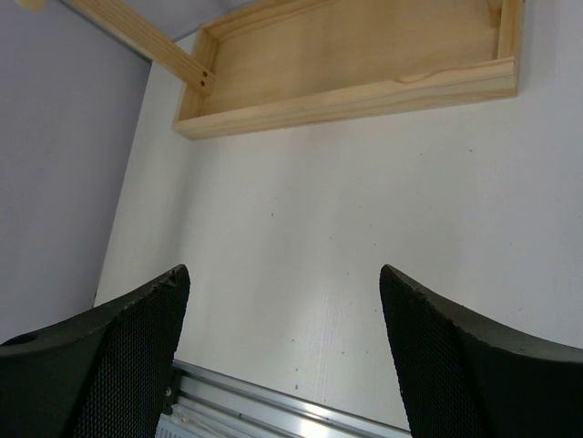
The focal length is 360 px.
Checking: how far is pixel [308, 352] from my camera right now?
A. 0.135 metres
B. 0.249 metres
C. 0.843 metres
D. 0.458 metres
D
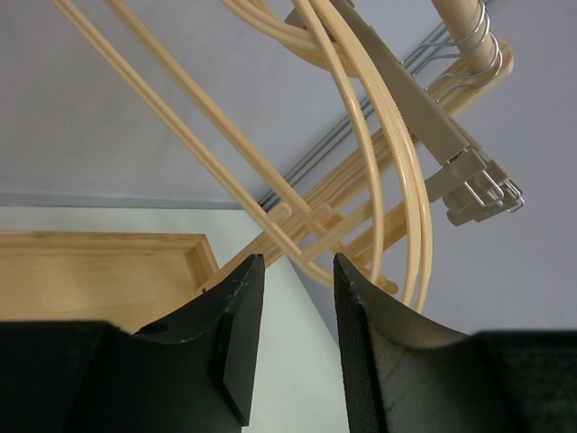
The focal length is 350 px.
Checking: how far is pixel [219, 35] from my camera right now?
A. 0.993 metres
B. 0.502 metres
B
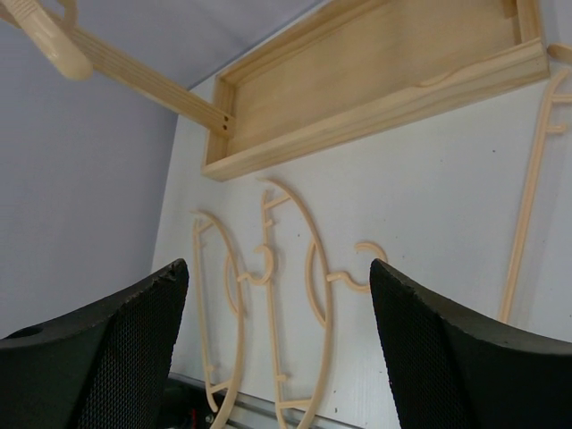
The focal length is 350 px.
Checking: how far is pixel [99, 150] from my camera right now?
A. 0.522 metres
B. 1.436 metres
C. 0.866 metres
C
